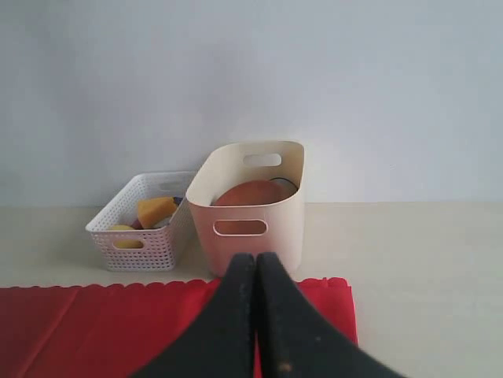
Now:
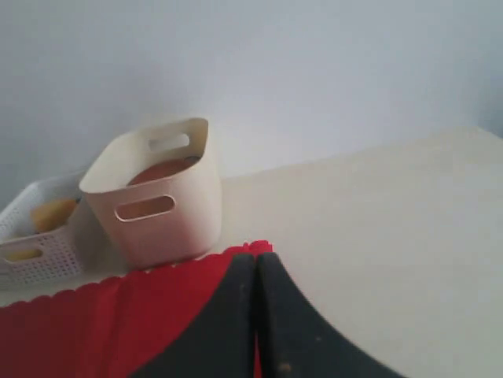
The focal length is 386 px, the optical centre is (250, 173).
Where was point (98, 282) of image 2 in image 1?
[185, 282]
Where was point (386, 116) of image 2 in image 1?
[489, 171]
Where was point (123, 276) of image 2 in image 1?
[208, 281]
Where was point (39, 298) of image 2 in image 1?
[135, 284]
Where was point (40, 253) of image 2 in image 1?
[141, 246]
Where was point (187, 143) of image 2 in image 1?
[279, 163]
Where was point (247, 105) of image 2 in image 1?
[345, 138]
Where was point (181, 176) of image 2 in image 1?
[277, 205]
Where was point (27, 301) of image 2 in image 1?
[125, 285]
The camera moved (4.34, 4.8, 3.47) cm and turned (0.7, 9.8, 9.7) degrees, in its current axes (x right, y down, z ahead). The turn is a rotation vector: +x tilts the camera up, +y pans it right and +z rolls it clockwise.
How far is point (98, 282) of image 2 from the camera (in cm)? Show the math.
Same point in image 1: (185, 282)
Lens distortion: small
Without the rotation = (185, 282) rotated by (-0.7, -9.8, -9.7) degrees = (135, 307)
Parallax in x = 135 − 98 = 37 px
Pixels from centre = 135 − 250 = -115 px
Depth = (focal length × move right − pixels from centre × move ahead) / parallax = (386 × 4.34 − (-115) × 3.47) / 37 = (1675.24 − (-399.05)) / 37 = 2074.29 / 37 = 56.1 cm
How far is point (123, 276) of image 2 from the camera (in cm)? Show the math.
Same point in image 1: (208, 281)
Lens distortion: small
Without the rotation = (208, 281) rotated by (-0.7, -9.8, -9.7) degrees = (159, 301)
Parallax in x = 159 − 123 = 36 px
Pixels from centre = 159 − 250 = -91 px
Depth = (focal length × move right − pixels from centre × move ahead) / parallax = (386 × 4.34 − (-91) × 3.47) / 36 = (1675.24 − (-315.77)) / 36 = 1991.01 / 36 = 55.3 cm
